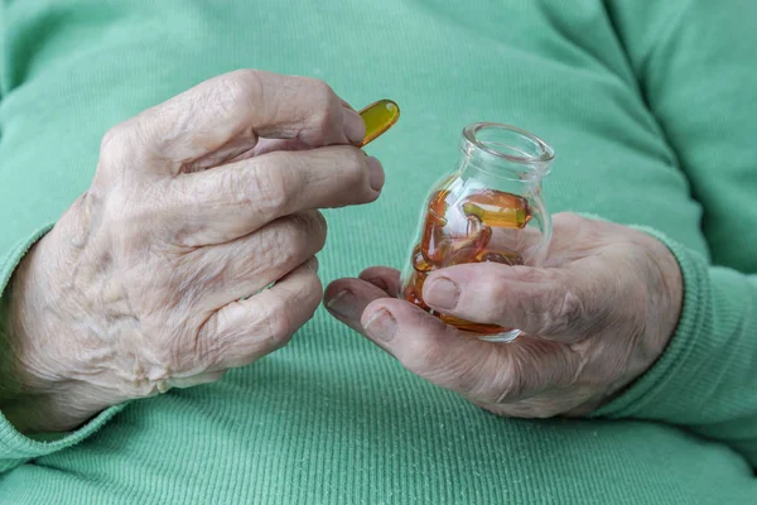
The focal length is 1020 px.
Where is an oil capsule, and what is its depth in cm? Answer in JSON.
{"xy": [498, 208], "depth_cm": 36.1}
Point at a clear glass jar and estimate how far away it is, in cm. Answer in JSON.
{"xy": [485, 213], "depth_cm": 36.0}
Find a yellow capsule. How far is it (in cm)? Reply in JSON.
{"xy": [379, 119], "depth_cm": 36.1}
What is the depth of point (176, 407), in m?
0.402
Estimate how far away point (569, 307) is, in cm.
35.1
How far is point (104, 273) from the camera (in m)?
0.353
